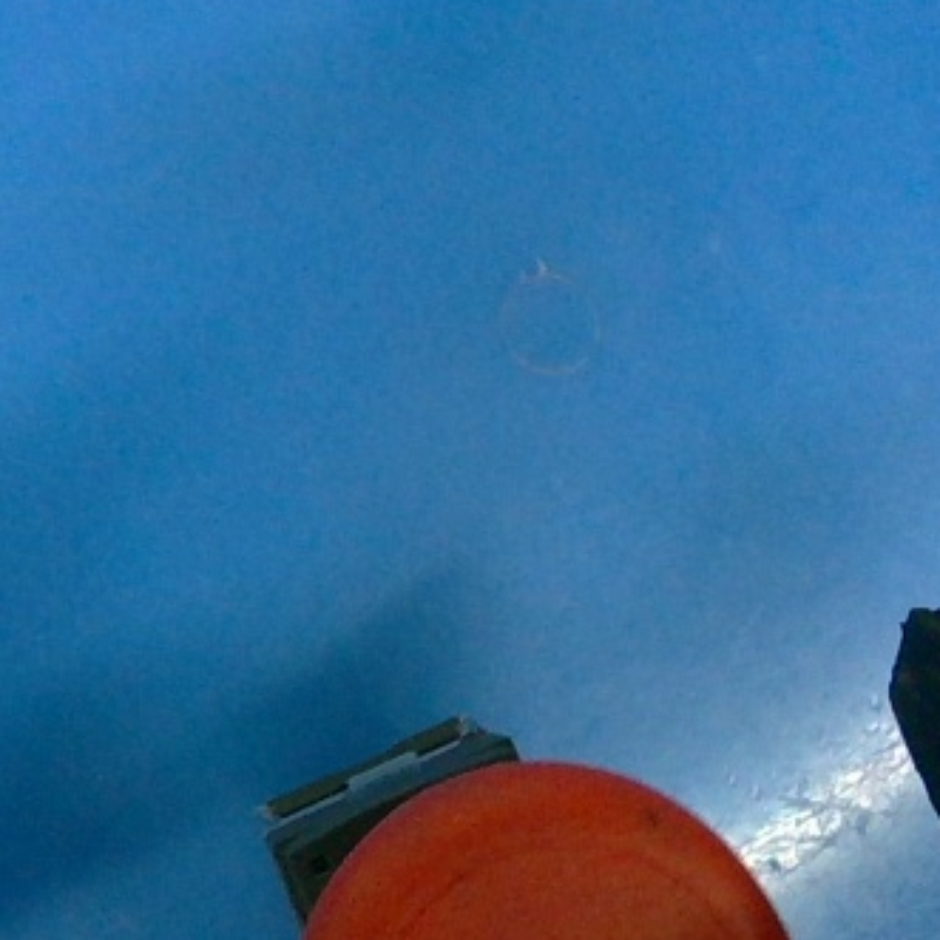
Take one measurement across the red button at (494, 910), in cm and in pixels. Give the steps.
Actual size ≈ 3.2 cm
Edge pixels: (316, 910), (773, 910)
Size in the image = 773 - 316 = 457 px
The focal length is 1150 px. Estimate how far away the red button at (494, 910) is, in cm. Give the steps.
Distance from the camera = focal length * actual size / size in the image = 1150 * 3.2 / 457 = 8.1 cm
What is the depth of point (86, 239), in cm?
16.5
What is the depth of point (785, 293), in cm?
17.7
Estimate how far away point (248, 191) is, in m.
0.17
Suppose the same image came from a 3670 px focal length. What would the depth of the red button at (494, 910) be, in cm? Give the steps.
Distance from the camera = focal length * actual size / size in the image = 3670 * 3.2 / 457 = 25.7 cm
